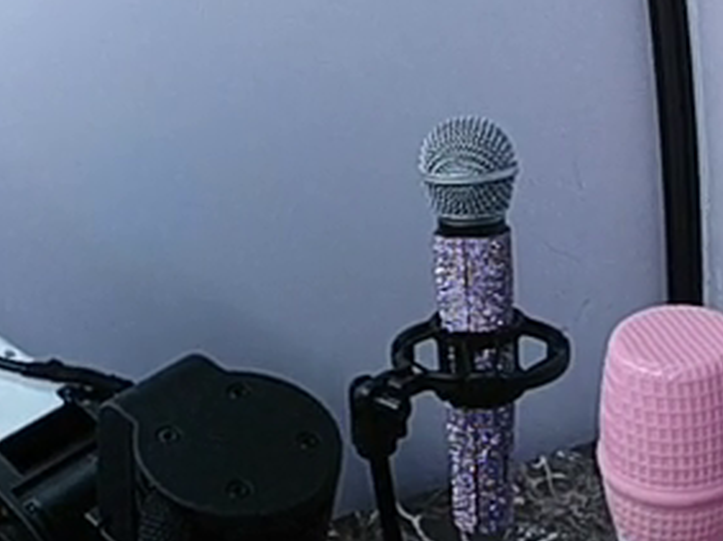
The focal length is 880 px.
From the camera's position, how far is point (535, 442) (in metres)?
0.945

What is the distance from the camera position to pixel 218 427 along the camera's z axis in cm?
23.2

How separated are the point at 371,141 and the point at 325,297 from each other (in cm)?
15.4

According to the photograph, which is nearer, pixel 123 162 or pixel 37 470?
pixel 37 470

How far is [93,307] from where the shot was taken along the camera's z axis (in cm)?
77.8

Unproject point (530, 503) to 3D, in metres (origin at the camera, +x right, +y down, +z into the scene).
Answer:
(0.164, 0.222, 0.812)

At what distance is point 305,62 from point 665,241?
0.436 meters

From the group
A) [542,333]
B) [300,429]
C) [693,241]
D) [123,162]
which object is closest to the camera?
[300,429]

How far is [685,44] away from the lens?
32.69 inches

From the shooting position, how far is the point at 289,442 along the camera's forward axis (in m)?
0.230

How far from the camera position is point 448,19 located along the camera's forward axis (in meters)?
0.792

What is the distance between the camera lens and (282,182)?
0.795m

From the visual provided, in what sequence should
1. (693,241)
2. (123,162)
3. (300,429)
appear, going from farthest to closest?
(693,241) → (123,162) → (300,429)

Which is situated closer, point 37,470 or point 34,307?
point 37,470

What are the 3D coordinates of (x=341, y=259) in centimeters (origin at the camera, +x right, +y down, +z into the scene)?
(-1.9, -1.1, 83.0)

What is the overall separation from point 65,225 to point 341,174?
0.254 m

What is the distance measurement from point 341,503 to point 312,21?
0.466 metres

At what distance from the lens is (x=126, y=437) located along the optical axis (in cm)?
23.3

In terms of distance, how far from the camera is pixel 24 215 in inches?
29.08

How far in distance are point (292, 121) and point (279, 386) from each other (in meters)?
0.558

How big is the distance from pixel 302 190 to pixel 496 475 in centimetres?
39.2

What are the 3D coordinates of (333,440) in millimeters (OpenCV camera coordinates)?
(-8, 46, 236)
